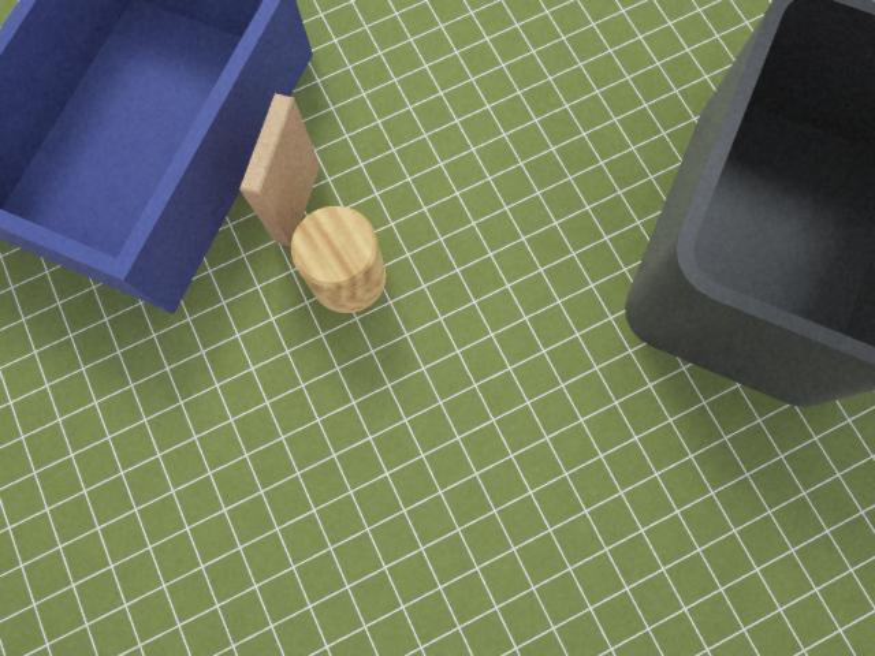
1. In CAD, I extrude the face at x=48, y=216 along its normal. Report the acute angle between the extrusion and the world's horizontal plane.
approximately 90 degrees
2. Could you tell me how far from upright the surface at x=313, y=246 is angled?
approximately 90 degrees
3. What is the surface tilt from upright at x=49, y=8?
approximately 0 degrees
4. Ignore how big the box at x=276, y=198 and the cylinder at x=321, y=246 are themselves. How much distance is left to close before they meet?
approximately 0.5 inches
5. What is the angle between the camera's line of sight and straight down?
approximately 14 degrees
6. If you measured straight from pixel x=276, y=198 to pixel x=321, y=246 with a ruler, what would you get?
approximately 1.1 inches
